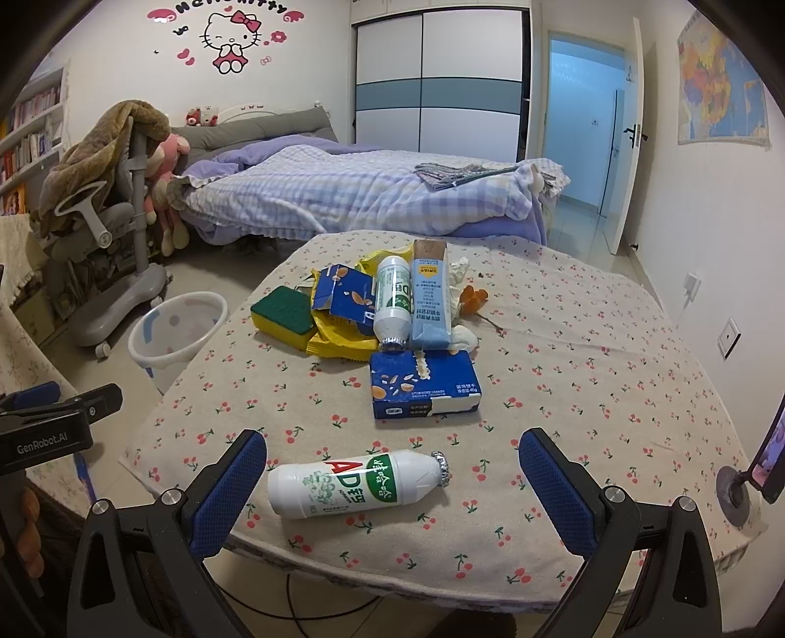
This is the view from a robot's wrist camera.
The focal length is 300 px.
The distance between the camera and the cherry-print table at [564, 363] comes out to 31.3 centimetres.
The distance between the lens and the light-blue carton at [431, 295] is 28.4 centimetres.
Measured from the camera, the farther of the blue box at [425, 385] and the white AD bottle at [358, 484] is the blue box.
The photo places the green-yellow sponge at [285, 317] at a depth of 31.4 centimetres.
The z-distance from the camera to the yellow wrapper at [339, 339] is 29.8 centimetres.
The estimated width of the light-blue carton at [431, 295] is 3.6 centimetres.
